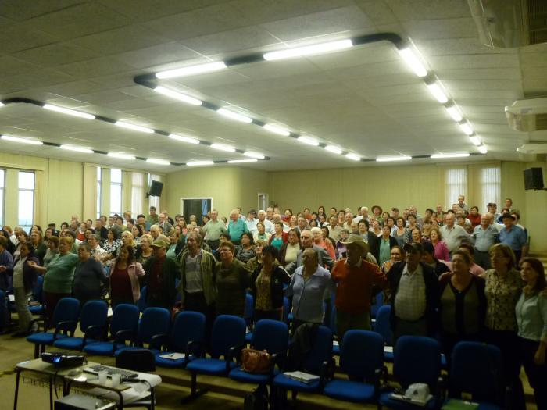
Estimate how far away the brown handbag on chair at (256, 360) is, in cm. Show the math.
Edges: (240, 362), (272, 362)
Physical size: about 26.9 cm
Apparent size = 272 - 240 = 32 px
Focal length: about 460 px
Depth = focal length * physical size / apparent size = 460 * 26.9 / 32 = 386.7 cm
